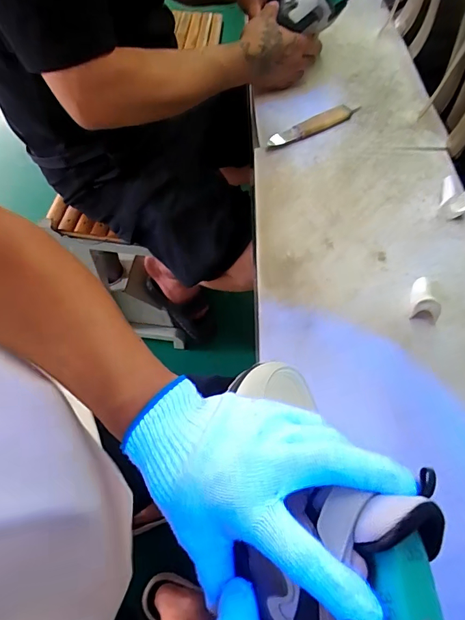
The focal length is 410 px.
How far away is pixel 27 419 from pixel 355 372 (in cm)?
31.7

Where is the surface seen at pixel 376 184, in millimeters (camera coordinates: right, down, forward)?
(208, -181, 586)

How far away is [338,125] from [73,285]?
52.5cm

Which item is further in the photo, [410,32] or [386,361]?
[410,32]

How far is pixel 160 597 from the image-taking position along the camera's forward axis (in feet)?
2.792

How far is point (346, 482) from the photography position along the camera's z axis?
0.796 ft

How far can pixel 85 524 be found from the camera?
0.282 metres

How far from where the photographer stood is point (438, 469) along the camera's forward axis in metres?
0.386

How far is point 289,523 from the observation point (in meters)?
0.236

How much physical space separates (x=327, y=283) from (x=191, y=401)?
25.4 centimetres

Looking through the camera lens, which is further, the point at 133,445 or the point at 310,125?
the point at 310,125

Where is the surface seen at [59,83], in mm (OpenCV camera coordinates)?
(-219, -287, 516)

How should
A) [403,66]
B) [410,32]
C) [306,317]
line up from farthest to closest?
[410,32] → [403,66] → [306,317]

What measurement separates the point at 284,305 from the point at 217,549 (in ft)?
0.872

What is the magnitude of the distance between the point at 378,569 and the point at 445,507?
0.184 metres

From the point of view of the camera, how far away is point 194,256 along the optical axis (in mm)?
740

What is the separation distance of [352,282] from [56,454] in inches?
14.55

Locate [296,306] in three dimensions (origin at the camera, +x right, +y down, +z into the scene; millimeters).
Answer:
(74, -4, 470)

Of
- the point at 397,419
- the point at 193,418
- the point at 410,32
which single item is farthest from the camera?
the point at 410,32

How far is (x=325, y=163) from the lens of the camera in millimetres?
606

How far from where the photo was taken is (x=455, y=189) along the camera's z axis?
1.877ft

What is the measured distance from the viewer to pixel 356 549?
0.769 feet

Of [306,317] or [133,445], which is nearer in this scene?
[133,445]
